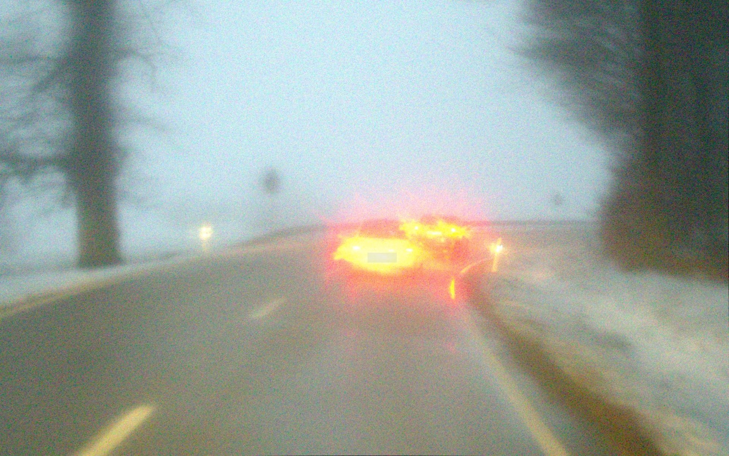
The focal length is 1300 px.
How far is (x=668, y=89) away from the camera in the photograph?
3115cm

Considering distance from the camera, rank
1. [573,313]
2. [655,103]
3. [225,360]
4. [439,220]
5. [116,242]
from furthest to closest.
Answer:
[439,220] → [116,242] → [655,103] → [573,313] → [225,360]

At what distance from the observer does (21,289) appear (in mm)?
20825

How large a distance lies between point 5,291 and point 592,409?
40.6 feet

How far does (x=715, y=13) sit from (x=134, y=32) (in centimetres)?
1904

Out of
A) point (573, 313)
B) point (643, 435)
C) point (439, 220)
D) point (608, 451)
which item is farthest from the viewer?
point (439, 220)

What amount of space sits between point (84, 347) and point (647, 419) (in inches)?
254

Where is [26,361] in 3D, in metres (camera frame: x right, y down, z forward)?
(-3.24, 1.33, 12.57)

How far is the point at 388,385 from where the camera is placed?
1179 centimetres

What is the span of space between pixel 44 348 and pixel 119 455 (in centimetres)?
578

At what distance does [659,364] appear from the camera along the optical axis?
15.3 meters

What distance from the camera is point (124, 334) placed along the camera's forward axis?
1559 cm

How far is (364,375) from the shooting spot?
1236cm

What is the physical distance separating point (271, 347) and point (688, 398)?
4730mm

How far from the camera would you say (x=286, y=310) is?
20057 millimetres

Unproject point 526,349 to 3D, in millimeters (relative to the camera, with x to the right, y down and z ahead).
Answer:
(1949, 1482, 15437)

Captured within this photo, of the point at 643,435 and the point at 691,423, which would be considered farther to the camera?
the point at 691,423

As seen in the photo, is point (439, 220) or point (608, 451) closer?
point (608, 451)

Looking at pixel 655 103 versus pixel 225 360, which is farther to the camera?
pixel 655 103

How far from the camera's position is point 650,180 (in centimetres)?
3106

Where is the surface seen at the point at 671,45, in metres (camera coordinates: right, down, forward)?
(7.37, -4.20, 30.96)

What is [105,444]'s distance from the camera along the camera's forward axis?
8422 mm

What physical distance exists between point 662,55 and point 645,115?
11.6 ft
